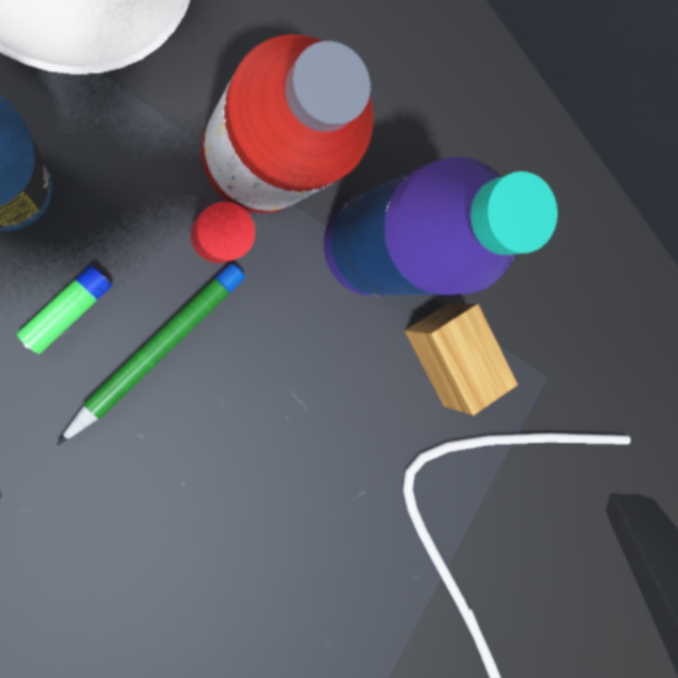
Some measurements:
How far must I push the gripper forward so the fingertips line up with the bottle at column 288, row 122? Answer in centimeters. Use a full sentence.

Looking down the gripper's axis, the fingertips are behind the bottle at column 288, row 122 by 19.1 cm.

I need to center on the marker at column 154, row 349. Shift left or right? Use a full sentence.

From the hand's current position, the marker at column 154, row 349 is to the left.

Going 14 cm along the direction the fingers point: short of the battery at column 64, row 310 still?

Yes.

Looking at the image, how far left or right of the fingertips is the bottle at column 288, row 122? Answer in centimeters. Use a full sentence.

Relative to the jaws, the side-to-side position of the bottle at column 288, row 122 is 2.2 cm left.

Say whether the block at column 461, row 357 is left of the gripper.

No.

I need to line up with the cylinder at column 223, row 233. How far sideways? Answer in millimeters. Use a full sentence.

The lateral offset of the cylinder at column 223, row 233 from the gripper fingertips is 64 mm left.

